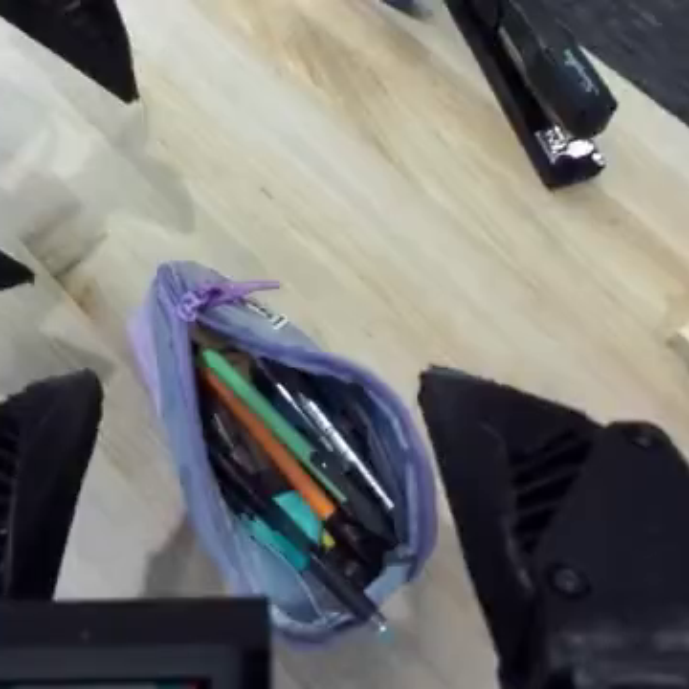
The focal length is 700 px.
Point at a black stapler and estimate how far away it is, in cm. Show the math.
Pixel: (552, 92)
Edges: (497, 101), (583, 53)
Size in the image = sqrt((583 - 497)^2 + (101 - 53)^2) = 98 px
Real size: about 6.7 cm
Depth = focal length * real size / size in the image = 700 * 6.7 / 98 = 47.9 cm
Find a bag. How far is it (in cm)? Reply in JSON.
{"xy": [196, 295], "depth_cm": 34.9}
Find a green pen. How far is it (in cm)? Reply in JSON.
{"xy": [221, 366], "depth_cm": 38.8}
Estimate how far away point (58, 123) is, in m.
0.498
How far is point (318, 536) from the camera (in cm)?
37.0
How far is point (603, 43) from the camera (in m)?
1.595
